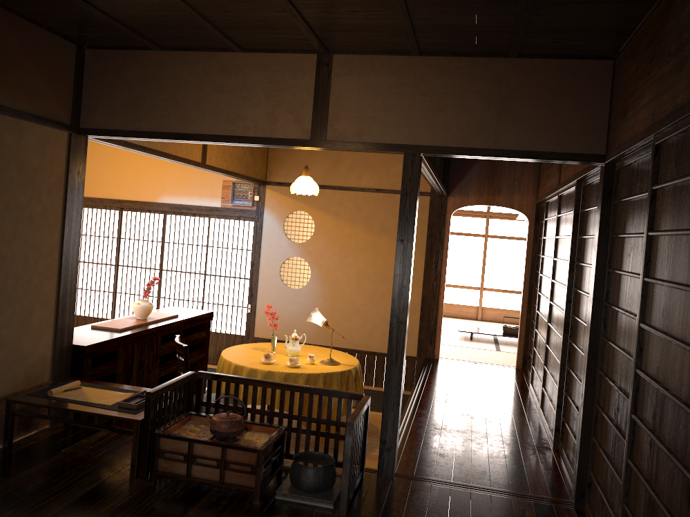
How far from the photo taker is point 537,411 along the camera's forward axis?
560 centimetres

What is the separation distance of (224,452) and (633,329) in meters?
2.17

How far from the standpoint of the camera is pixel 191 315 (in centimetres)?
610

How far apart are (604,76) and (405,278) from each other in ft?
5.39

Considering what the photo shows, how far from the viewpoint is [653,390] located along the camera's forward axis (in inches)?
93.8

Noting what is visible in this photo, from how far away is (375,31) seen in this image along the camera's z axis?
335 cm

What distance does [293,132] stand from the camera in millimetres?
3877

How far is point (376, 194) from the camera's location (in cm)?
770

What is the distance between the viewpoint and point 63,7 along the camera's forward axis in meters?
3.36

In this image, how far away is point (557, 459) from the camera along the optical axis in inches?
173

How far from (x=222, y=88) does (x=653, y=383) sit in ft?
9.86

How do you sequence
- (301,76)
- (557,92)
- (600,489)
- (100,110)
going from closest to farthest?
(600,489) → (557,92) → (301,76) → (100,110)

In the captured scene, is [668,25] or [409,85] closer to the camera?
[668,25]

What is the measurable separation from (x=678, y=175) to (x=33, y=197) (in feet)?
11.7

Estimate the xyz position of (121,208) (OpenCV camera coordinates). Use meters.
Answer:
(-3.10, -0.69, 8.48)

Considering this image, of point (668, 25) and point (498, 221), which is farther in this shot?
point (498, 221)

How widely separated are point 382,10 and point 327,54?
0.85 meters

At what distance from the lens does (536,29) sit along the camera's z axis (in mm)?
3116

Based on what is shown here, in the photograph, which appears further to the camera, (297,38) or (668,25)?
(297,38)

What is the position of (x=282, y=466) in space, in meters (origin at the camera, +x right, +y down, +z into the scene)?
(-0.37, 1.23, 3.68)

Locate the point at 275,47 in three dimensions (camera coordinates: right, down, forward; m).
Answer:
(-0.44, -1.33, 3.82)

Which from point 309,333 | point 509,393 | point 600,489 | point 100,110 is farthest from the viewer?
point 309,333

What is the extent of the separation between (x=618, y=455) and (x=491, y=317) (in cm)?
871
